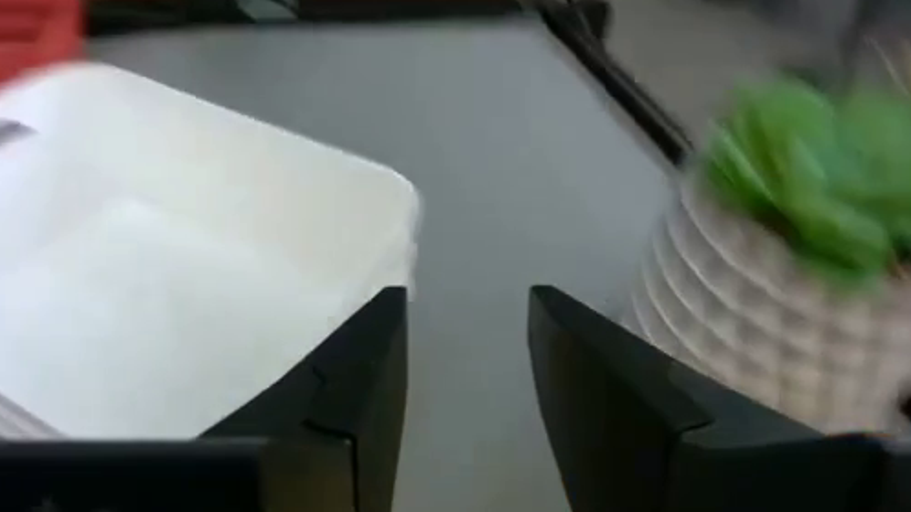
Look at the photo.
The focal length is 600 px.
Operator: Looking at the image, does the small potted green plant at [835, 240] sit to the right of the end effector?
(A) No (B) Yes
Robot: B
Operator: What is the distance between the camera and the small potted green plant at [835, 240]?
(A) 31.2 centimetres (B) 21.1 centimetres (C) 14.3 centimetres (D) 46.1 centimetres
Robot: B
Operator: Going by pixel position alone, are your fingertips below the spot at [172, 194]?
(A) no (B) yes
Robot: B
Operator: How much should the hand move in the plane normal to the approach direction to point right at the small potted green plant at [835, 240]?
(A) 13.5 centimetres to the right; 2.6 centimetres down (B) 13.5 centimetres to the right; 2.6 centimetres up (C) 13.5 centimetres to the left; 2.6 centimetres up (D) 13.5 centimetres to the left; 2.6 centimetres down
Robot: A
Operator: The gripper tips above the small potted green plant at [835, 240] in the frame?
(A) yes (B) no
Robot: B
